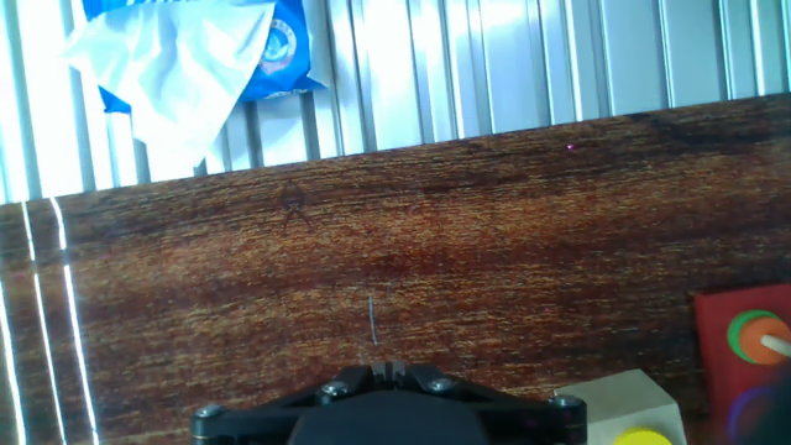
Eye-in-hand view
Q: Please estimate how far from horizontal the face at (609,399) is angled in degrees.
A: 89
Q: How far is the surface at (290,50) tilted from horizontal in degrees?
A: 3
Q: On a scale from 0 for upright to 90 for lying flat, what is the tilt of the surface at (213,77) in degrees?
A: 80
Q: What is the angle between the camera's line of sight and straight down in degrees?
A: 4
